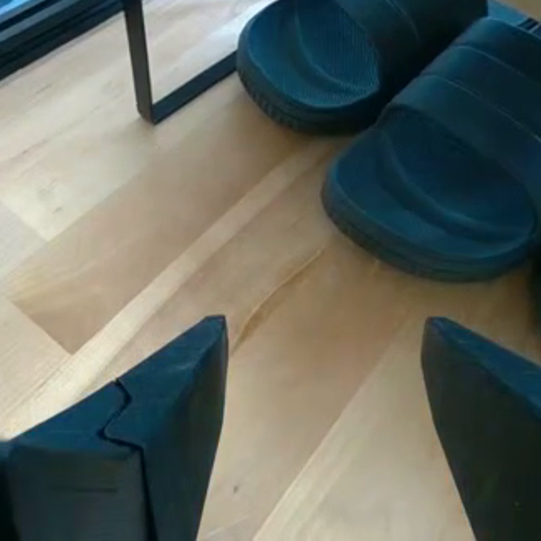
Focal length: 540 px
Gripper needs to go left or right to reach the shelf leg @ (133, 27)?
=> Left
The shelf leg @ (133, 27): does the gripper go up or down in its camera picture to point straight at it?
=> Up
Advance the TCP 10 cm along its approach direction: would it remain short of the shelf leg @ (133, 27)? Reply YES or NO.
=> YES
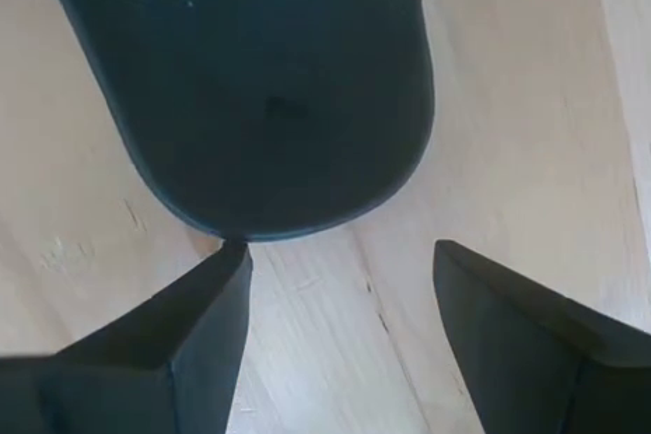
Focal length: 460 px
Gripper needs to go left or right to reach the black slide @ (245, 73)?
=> Left
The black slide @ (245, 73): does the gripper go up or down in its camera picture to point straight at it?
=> Up
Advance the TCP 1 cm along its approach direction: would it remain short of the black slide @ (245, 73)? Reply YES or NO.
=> YES
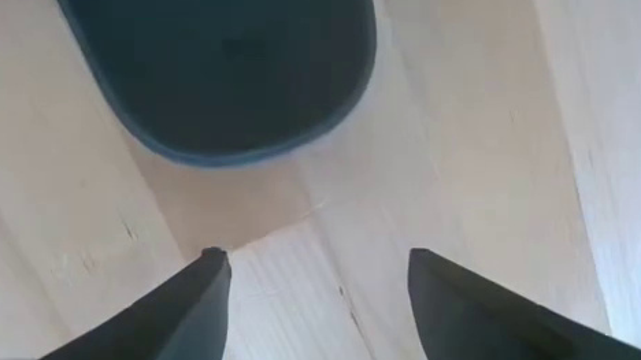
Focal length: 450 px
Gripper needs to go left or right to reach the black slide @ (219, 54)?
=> Left
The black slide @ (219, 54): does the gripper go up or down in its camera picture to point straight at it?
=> Up
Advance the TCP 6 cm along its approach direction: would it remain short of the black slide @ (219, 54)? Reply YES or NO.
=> NO
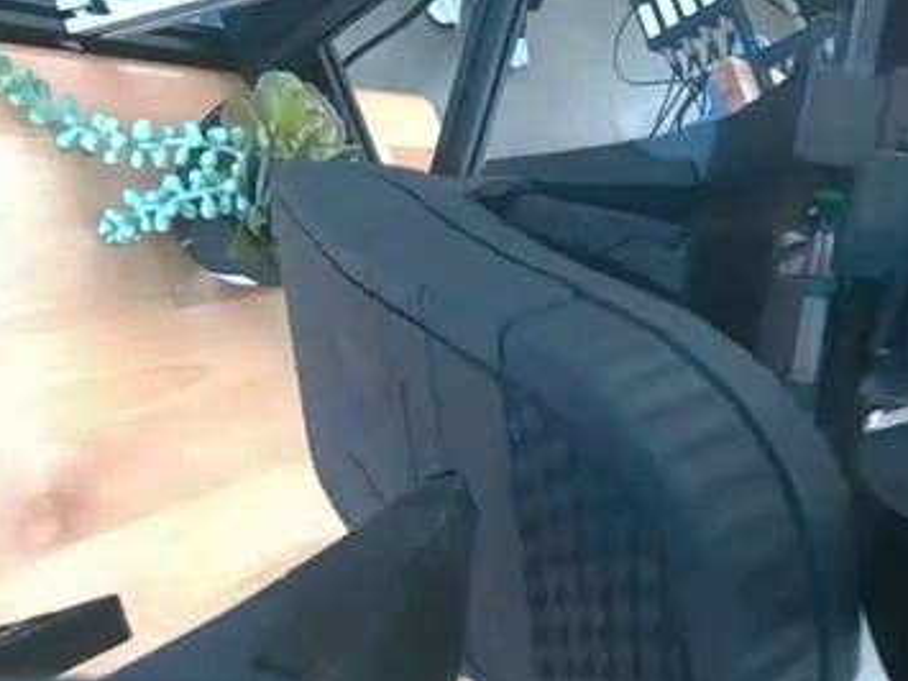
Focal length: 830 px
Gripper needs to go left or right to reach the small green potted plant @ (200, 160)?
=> Left
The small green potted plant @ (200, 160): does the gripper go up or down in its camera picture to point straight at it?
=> Up
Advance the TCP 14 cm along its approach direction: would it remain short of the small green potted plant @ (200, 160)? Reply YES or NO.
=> YES
